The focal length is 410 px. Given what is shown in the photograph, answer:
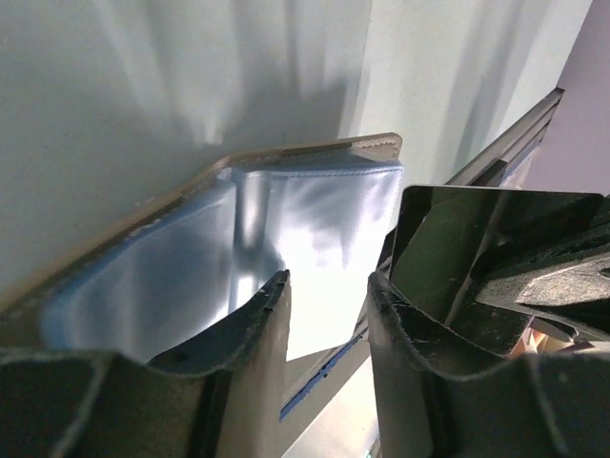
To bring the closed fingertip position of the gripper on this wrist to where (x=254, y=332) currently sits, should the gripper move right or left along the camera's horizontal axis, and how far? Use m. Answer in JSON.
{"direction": "left", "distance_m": 0.020}

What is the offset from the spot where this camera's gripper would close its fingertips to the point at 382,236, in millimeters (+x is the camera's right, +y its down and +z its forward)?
(22, -16, 11)

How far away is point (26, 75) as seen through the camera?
0.251ft

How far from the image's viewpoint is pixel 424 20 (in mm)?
173

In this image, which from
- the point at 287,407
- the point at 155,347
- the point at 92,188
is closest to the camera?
the point at 92,188

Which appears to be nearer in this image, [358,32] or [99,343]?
[99,343]

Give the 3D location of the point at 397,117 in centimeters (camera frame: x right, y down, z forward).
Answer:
(4.5, -5.4, 19.6)

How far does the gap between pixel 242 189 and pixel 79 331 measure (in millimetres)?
54

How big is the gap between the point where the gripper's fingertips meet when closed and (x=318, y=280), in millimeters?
9

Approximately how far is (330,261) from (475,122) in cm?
20.4

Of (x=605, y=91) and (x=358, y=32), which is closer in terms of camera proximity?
(x=358, y=32)

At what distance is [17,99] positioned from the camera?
0.077 m

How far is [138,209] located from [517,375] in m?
0.097

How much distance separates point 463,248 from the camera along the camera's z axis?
12.2cm

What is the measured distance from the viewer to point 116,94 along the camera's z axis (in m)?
0.090

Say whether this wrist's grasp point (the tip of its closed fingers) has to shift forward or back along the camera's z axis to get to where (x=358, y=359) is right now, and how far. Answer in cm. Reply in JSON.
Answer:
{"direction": "forward", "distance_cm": 18.0}

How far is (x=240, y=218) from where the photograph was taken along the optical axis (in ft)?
0.412

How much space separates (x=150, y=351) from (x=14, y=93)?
7.1 centimetres

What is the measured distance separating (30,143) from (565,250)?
133mm

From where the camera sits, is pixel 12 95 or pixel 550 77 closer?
pixel 12 95

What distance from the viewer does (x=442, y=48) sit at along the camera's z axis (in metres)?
0.198

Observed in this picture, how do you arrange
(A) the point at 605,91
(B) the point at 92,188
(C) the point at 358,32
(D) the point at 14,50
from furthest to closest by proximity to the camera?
(A) the point at 605,91 > (C) the point at 358,32 > (B) the point at 92,188 > (D) the point at 14,50

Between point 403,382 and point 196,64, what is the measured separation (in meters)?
0.085

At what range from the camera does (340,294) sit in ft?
0.551

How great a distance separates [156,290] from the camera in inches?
4.41

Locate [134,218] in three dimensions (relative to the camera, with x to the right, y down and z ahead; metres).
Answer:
(-0.043, -0.003, 0.106)

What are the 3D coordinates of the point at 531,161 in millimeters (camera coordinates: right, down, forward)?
(335, -100, 583)
